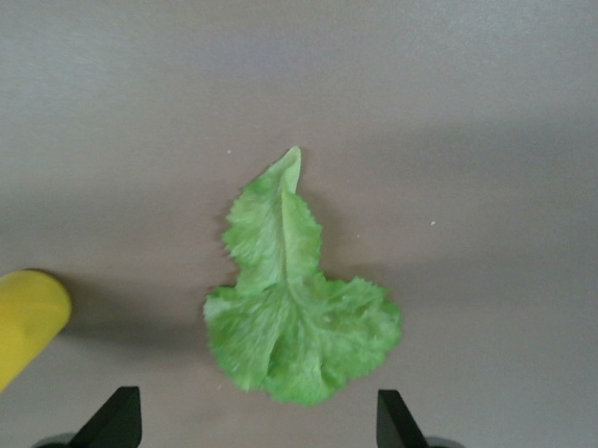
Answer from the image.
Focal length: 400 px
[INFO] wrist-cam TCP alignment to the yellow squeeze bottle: 134 millimeters left / 18 millimeters up
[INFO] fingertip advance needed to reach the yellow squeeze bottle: 45 millimeters
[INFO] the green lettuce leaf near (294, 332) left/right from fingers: 15 millimeters right
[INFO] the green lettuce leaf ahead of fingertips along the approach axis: 96 millimeters
